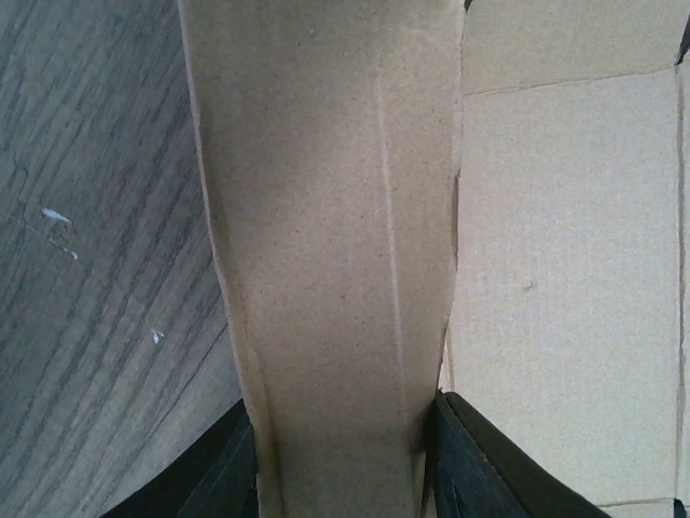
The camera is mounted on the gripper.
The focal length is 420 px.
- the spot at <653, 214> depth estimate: 15.3 cm
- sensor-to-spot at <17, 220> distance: 17.2 cm
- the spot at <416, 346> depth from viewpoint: 7.6 cm
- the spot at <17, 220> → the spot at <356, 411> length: 17.3 cm
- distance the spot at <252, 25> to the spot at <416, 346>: 5.8 cm
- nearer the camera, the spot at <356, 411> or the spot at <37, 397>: The spot at <356, 411>
